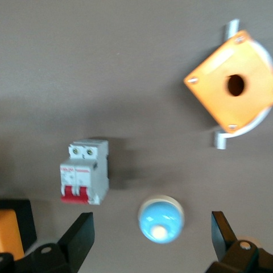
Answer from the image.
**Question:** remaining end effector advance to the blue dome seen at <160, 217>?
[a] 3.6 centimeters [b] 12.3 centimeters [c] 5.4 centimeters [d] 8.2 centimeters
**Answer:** b

